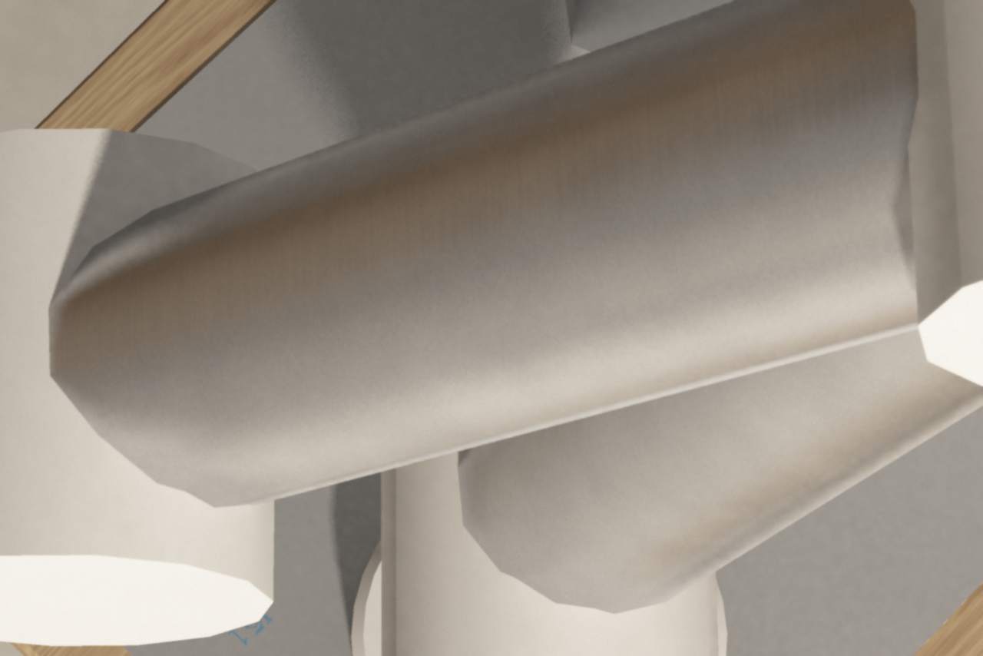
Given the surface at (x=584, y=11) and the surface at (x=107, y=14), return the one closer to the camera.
the surface at (x=584, y=11)
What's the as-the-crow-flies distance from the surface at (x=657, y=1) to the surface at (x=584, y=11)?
3.8 cm
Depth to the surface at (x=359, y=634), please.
98.7 cm
